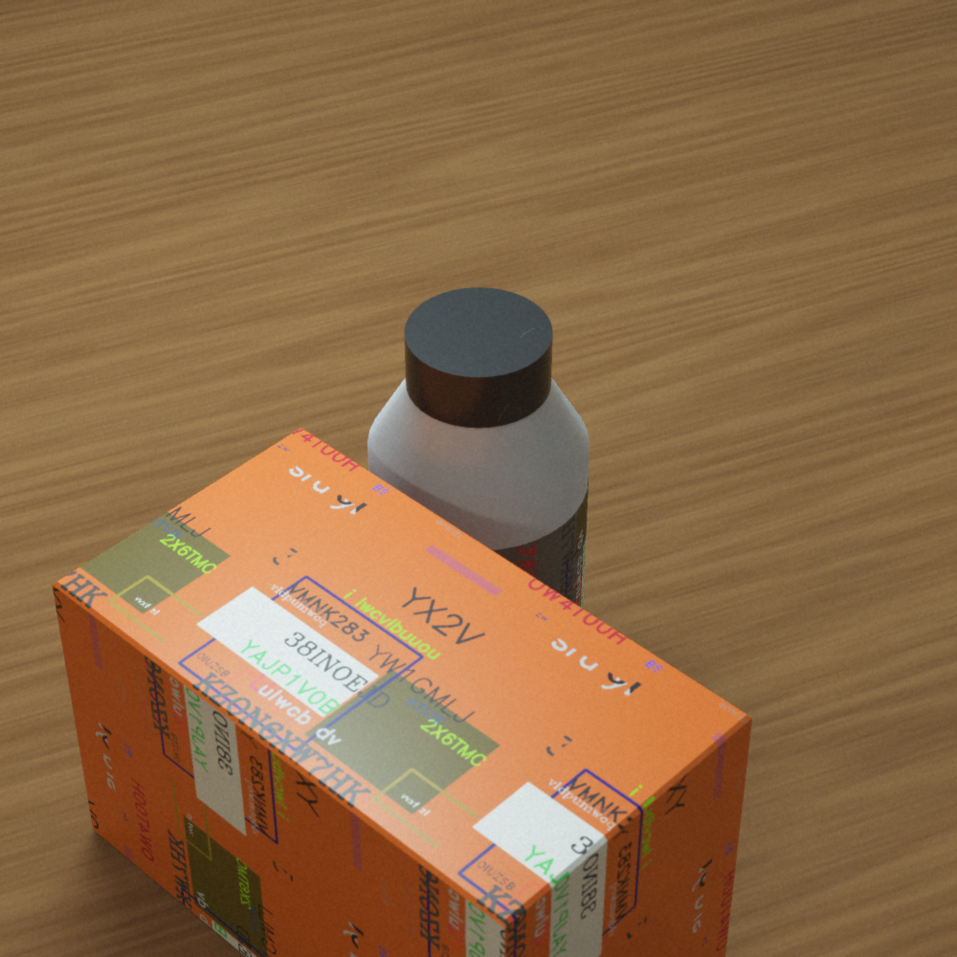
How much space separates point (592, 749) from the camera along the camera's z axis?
406mm

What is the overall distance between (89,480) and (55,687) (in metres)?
0.072

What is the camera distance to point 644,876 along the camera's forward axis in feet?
1.345

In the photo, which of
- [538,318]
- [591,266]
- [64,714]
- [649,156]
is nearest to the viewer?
[538,318]

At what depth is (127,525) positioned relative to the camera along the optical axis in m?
0.560

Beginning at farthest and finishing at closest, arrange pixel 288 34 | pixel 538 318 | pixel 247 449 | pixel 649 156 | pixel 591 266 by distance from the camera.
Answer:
1. pixel 288 34
2. pixel 649 156
3. pixel 591 266
4. pixel 247 449
5. pixel 538 318

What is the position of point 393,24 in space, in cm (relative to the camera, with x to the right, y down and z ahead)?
(-2.8, -14.8, 74.4)

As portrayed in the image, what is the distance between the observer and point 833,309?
627 mm

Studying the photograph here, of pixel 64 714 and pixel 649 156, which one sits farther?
pixel 649 156

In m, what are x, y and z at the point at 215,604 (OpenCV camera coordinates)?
(-0.050, 0.024, 0.434)

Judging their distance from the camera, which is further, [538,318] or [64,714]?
[64,714]

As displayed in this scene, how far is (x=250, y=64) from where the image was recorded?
0.725 meters

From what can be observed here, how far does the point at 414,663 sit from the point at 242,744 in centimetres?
3.5

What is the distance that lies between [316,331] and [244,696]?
0.717 ft

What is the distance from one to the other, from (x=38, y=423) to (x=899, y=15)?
0.327 m

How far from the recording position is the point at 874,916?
18.49 inches

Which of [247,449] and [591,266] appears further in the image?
[591,266]

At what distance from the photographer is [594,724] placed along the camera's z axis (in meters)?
0.411

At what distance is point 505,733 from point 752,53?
1.241ft

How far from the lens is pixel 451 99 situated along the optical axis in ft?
2.328

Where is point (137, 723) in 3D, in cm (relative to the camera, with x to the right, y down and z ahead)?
(-6.6, 4.7, 44.3)

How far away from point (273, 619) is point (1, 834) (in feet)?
0.317

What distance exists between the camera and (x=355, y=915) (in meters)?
0.415
